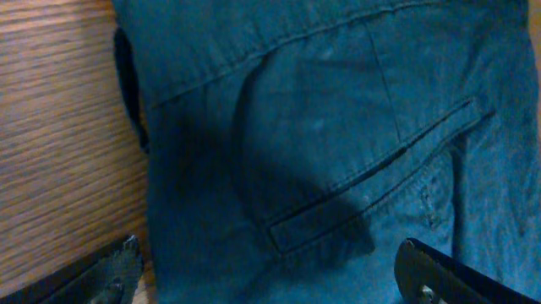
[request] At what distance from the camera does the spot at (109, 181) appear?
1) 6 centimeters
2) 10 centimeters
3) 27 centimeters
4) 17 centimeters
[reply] 2
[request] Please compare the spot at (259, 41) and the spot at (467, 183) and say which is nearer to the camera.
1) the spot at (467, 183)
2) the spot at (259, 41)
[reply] 2
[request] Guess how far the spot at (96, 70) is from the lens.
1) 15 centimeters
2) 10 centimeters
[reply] 2
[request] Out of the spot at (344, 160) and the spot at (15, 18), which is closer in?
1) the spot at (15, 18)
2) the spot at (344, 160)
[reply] 1
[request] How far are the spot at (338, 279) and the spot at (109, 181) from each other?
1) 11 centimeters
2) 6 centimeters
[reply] 1
